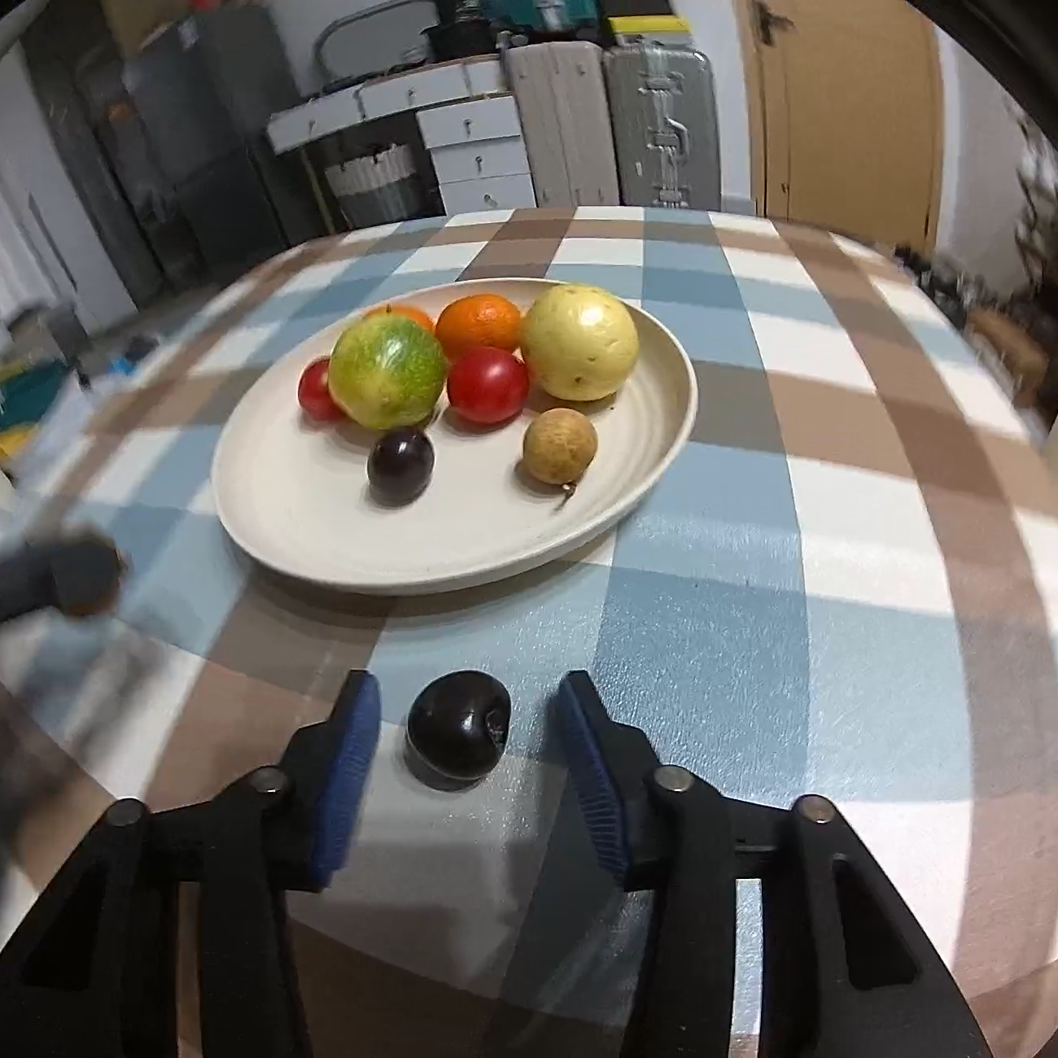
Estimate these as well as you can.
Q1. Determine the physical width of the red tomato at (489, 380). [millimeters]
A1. about 33 millimeters

